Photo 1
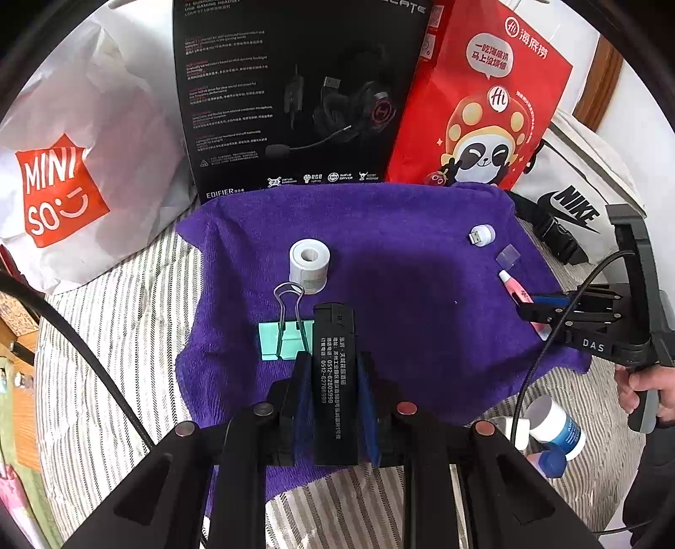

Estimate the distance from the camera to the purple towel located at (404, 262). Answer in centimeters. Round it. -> roughly 23 cm
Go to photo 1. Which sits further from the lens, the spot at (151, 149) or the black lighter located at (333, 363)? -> the spot at (151, 149)
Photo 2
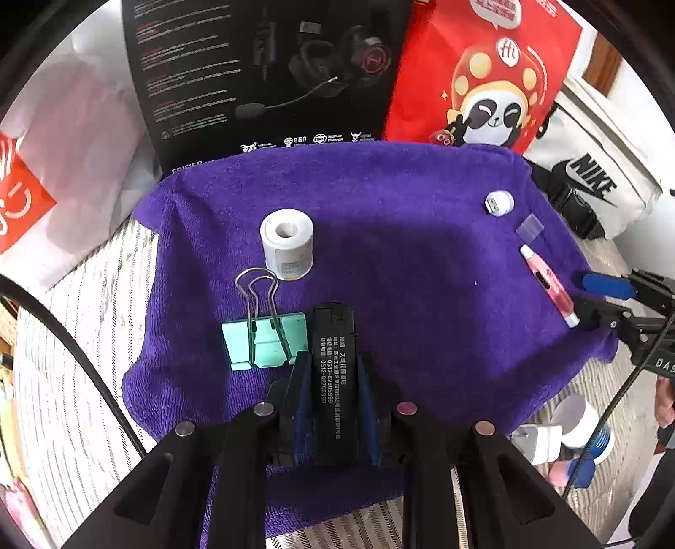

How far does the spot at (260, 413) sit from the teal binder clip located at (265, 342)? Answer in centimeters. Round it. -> roughly 5 cm
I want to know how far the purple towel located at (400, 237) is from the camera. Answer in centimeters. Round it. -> roughly 18 cm
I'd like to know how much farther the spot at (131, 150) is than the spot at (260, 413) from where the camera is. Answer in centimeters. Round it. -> roughly 7 cm
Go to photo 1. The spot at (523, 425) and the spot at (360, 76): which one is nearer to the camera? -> the spot at (523, 425)
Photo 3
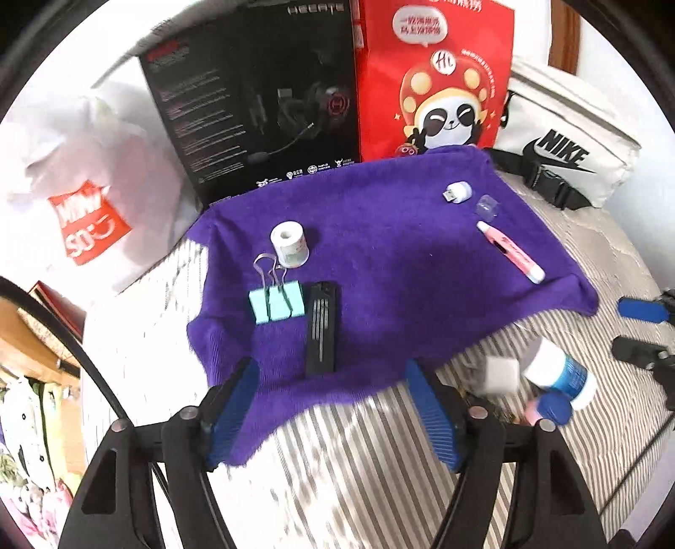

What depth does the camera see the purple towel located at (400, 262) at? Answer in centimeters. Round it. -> roughly 23 cm
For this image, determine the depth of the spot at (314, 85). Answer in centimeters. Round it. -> roughly 20 cm
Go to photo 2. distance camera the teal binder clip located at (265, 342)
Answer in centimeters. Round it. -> roughly 12 cm
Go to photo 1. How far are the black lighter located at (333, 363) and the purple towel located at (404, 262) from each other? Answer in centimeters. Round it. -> roughly 14 cm
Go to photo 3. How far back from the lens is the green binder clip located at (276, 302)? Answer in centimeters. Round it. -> roughly 20 cm
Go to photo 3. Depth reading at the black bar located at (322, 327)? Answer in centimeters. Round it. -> roughly 19 cm
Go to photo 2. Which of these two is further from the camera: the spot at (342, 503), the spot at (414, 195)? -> the spot at (414, 195)
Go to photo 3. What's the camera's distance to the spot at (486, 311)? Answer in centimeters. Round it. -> roughly 20 cm
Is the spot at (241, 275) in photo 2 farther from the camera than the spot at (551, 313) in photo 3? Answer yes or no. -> no
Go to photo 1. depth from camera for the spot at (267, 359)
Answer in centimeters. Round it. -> roughly 16 cm
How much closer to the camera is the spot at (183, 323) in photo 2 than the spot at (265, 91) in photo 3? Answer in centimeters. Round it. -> 8 cm
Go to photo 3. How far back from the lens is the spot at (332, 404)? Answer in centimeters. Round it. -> roughly 18 cm
